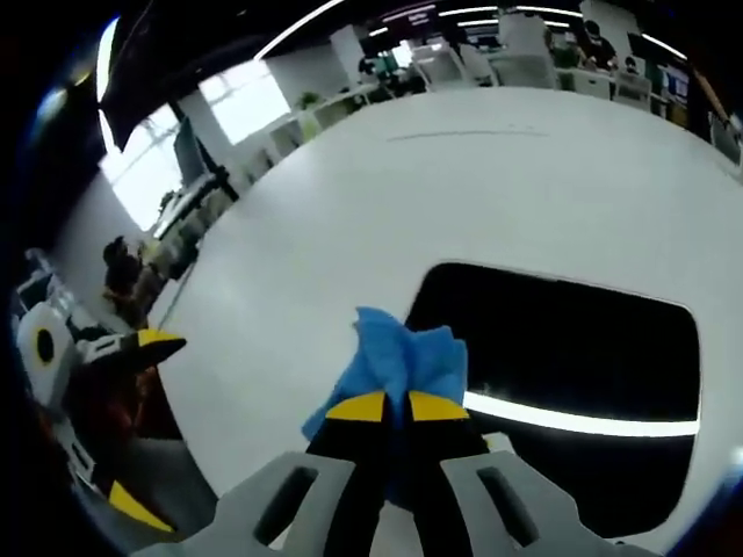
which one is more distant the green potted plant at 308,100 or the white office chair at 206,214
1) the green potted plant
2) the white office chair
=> 1)
